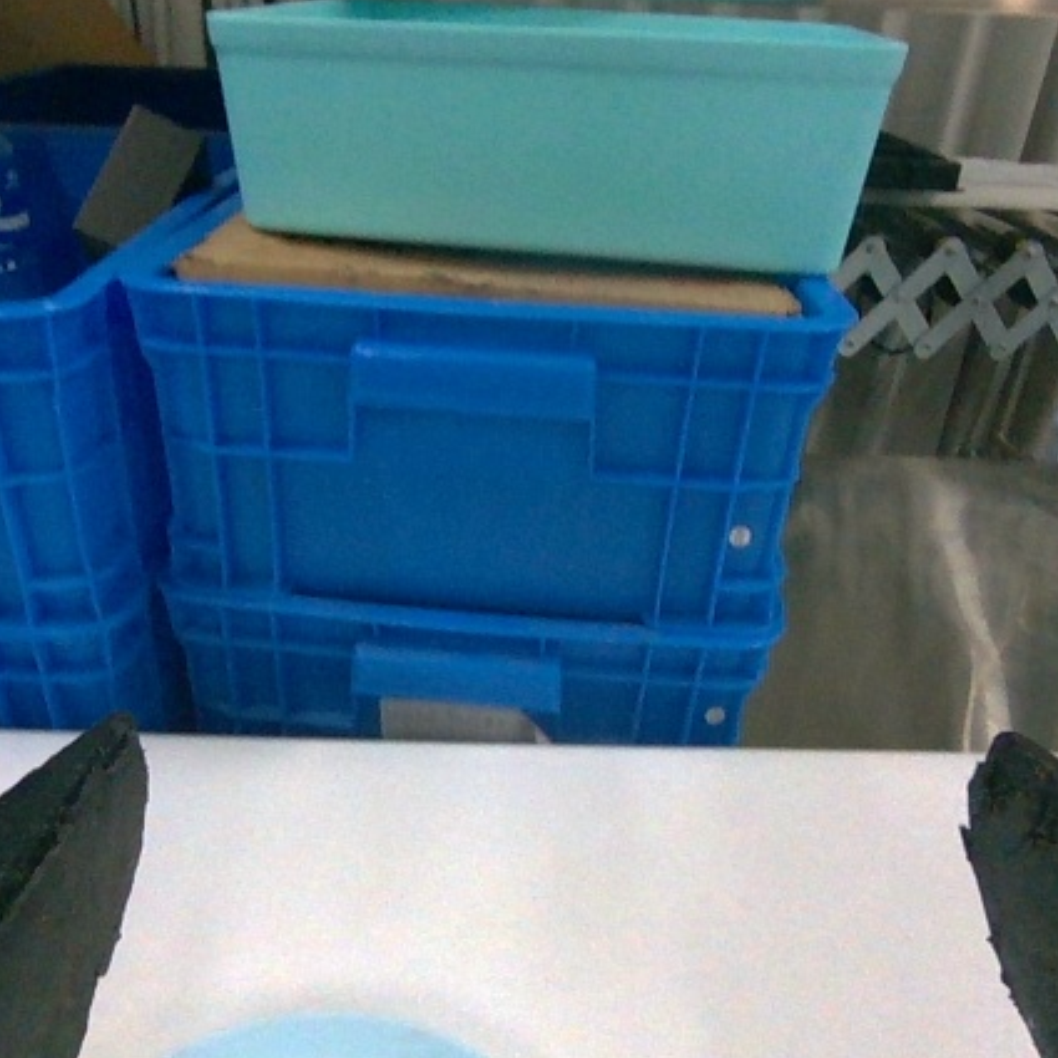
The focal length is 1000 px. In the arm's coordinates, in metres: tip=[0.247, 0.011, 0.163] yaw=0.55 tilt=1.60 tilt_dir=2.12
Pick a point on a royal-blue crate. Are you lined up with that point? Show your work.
Royal-blue crate: pixel (431, 454)
Going straight down, the gripper lands: below the picture
Error right in the picture ≈ -0.026 m
Error up in the picture ≈ 0.331 m
Picture right, in the arm's axes = (cos(yaw), sin(yaw)) = (cos(0.55), sin(0.55)) = (0.853, 0.523)
Picture up, in the arm's axes = (-sin(yaw), cos(yaw)) = (-0.523, 0.853)
Move = error right × picture right + error up × picture up = -0.026 × (0.853, 0.523) + 0.331 × (-0.523, 0.853) = (-0.195, 0.269) m
Target = tip + move = (0.247, 0.011) + (-0.195, 0.269) = (0.052, 0.280) m
Length of the move = √((-0.195)² + 0.269²) = 0.332 m
Lined up (within 0.02 m)? 0.332 ≥ 0.02, so no
